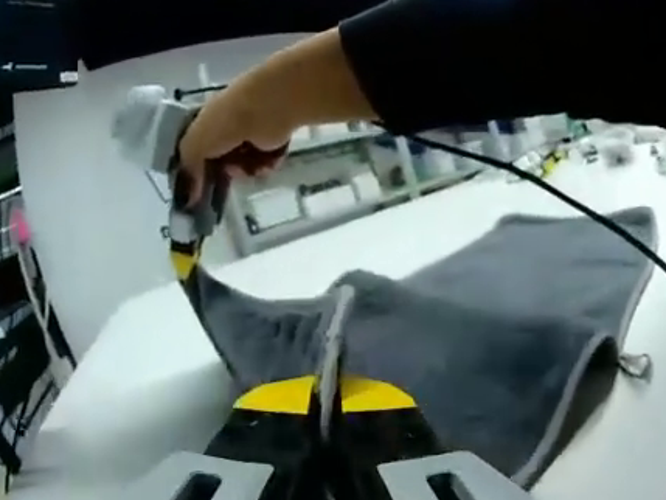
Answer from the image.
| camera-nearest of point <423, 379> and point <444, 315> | Point <423, 379>. |
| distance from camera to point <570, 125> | 65.3 in. |
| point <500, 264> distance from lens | 16.2 in. |
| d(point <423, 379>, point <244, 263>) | 34.2 in. |
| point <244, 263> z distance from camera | 40.8 in. |
